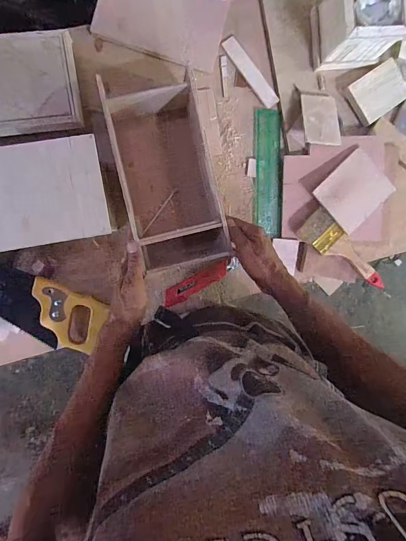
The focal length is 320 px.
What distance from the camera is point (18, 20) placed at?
2.293ft

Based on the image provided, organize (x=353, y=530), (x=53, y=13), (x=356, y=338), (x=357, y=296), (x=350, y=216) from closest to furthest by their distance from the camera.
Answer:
(x=353, y=530) → (x=356, y=338) → (x=350, y=216) → (x=53, y=13) → (x=357, y=296)

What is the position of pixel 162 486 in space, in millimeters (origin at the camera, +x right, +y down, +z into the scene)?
(-28, 146, 227)

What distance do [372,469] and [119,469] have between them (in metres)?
0.172

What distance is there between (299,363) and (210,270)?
0.269 metres

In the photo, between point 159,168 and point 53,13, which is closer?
point 159,168

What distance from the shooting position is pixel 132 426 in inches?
11.55

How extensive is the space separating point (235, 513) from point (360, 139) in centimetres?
59.1

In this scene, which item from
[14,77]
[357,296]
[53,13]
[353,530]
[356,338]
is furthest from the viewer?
[357,296]

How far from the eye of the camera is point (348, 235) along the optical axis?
57.9 centimetres

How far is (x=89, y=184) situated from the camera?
0.432 m

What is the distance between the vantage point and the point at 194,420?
28.4cm

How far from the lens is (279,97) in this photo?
0.574 meters

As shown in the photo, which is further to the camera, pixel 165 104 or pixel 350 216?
pixel 350 216

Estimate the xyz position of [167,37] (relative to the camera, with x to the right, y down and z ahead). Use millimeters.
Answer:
(-62, -412, 545)

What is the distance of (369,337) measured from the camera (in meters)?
1.519

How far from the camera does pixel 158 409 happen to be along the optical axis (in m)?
0.305

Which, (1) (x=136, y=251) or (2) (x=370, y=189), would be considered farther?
(2) (x=370, y=189)

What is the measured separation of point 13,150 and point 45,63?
0.163 meters

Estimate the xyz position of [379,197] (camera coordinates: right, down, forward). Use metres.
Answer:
(0.317, -0.132, 0.582)

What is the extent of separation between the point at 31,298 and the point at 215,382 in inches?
15.34

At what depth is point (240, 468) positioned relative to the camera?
0.229 meters

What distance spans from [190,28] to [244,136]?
20.5 cm
